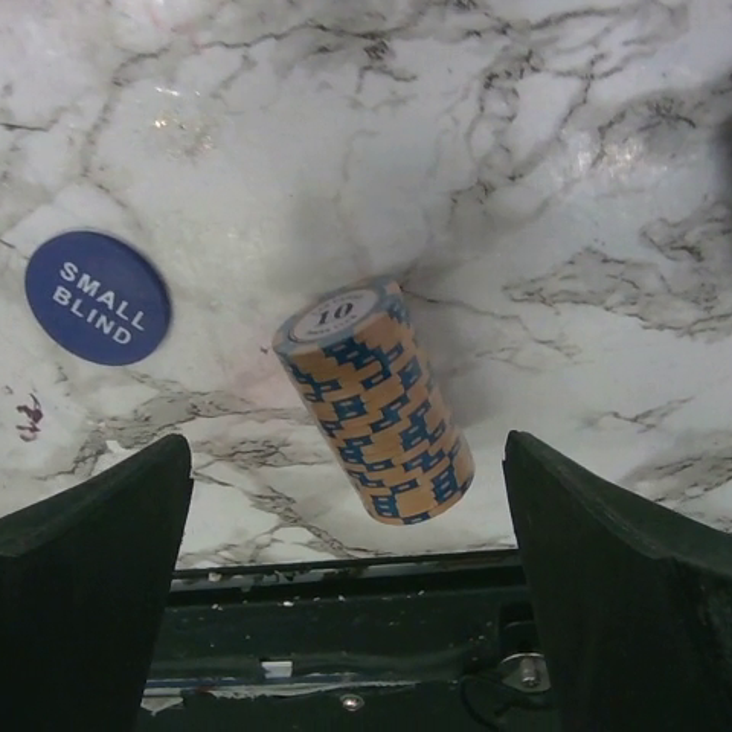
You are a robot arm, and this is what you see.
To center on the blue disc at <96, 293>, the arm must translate left.
